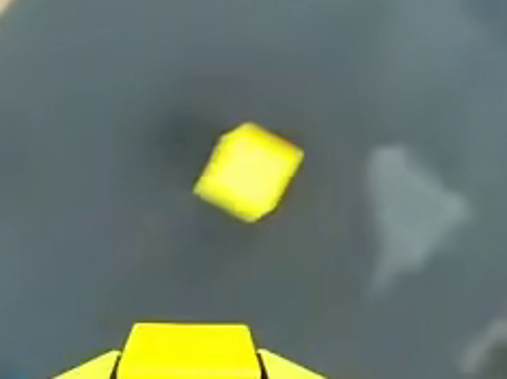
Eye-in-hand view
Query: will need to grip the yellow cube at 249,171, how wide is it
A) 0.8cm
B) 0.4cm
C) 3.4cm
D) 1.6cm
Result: C
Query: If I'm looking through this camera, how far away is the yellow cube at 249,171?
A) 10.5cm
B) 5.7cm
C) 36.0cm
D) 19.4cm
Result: D
